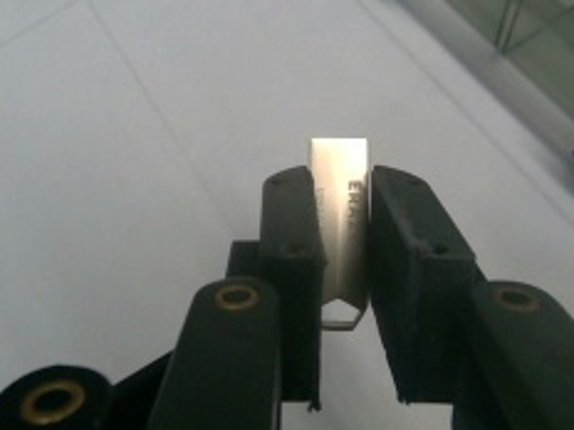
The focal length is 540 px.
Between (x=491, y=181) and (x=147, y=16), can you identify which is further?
(x=147, y=16)

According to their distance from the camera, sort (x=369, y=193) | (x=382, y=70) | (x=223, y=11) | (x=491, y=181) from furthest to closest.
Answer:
(x=223, y=11) → (x=382, y=70) → (x=491, y=181) → (x=369, y=193)

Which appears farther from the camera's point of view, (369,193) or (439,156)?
(439,156)

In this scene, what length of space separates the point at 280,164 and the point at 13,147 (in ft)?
0.36

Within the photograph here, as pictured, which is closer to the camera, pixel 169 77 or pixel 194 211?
pixel 194 211

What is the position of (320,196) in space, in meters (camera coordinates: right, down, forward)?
(0.007, -0.004, 0.106)

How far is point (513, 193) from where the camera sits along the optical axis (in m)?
0.18

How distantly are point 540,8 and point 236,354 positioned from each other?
5.84 inches

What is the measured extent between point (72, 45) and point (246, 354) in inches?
8.28

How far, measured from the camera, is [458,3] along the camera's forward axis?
0.20 m

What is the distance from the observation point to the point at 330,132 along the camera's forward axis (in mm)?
197

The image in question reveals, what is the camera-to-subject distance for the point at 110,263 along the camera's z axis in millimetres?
193

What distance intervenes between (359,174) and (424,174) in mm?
85

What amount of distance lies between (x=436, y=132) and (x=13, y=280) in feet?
0.53

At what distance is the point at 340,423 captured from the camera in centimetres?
16.4

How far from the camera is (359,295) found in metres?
0.10

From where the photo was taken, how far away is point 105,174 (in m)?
0.20

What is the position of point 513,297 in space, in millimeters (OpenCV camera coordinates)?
(30, 11, 72)

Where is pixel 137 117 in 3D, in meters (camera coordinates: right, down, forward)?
(-0.059, -0.039, 0.212)

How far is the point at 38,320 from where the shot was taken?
0.19 meters

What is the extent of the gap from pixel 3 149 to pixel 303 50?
0.418ft

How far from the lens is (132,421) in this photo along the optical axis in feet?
0.21

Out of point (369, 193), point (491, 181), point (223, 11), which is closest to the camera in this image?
point (369, 193)
